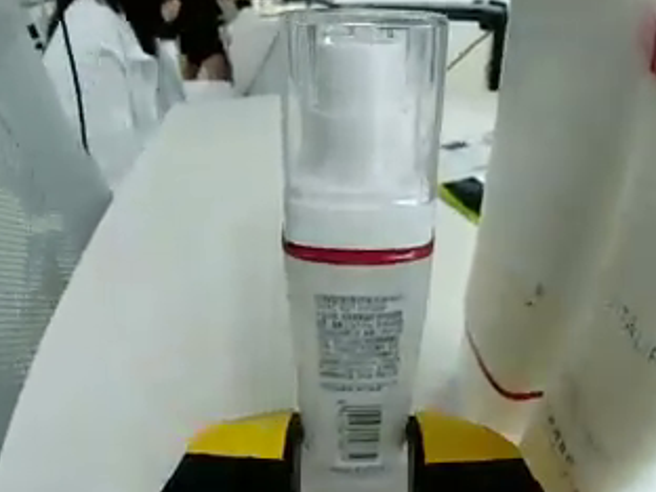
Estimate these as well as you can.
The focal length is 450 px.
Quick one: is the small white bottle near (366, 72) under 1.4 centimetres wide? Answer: No
